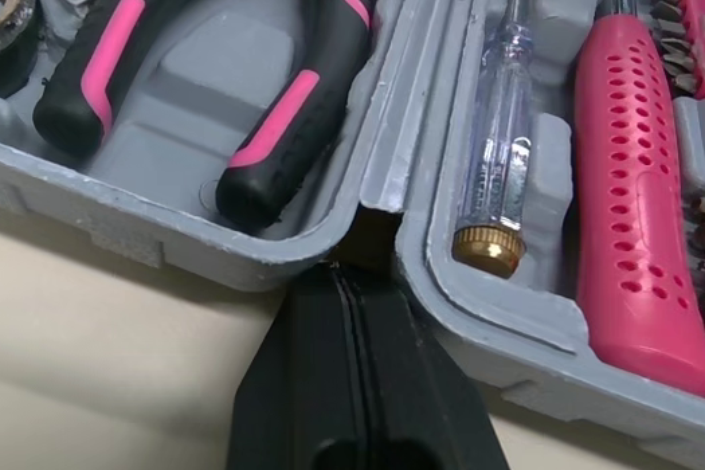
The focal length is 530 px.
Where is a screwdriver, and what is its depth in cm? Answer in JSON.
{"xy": [637, 294], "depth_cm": 8.7}
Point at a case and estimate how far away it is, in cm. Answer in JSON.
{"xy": [517, 332], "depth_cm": 7.7}
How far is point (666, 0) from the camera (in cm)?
15.0
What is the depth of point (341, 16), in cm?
10.5
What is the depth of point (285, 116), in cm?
9.2
